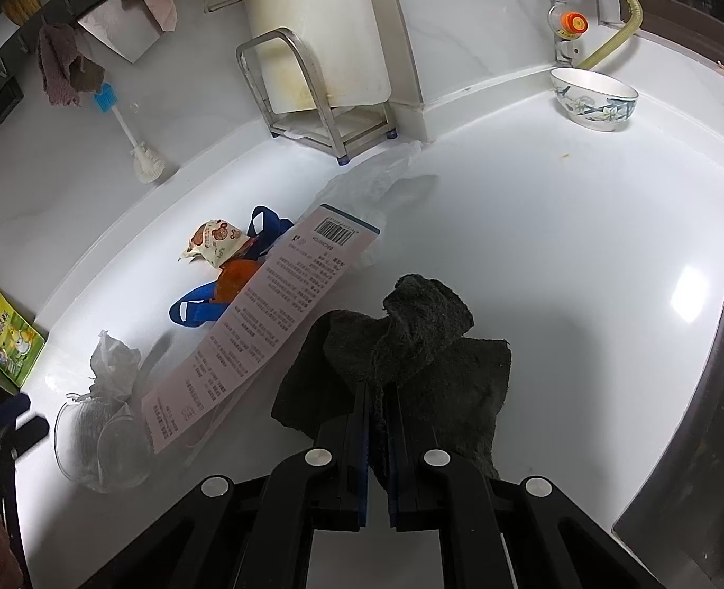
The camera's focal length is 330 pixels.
The dark cloth at [415, 340] further away than the point at [251, 350]? True or false?

False

Next: depth of the steel rack at [323, 108] minus depth of the point at [191, 328]. Report lengths in m. Number only.

0.039

Depth-wise, which is further back, the point at [479, 499] or the long pink printed sheet at [262, 329]?

long pink printed sheet at [262, 329]

the depth at the point at [402, 555] in m? Number only.

0.116

Report the point-to-point distance between the steel rack at [323, 108] and the dark cloth at [415, 340]. Report lengths in m. Number only.

0.269

So how far away from us is the point at [252, 134] in this picture in m? Number only.

0.459

farther from camera: the point at [116, 260] or the point at [211, 435]?

point at [116, 260]

